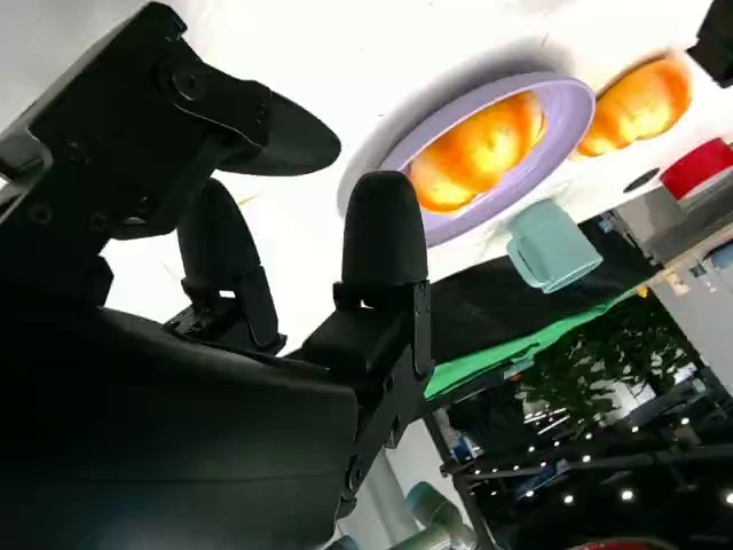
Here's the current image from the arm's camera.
[INFO] foreground pick, point column 709, row 114 vs point column 338, row 63: point column 338, row 63
[INFO] camera range to the plate at column 567, row 127: 34.4 cm
[INFO] the mug at column 552, row 245 depth estimate: 51.6 cm
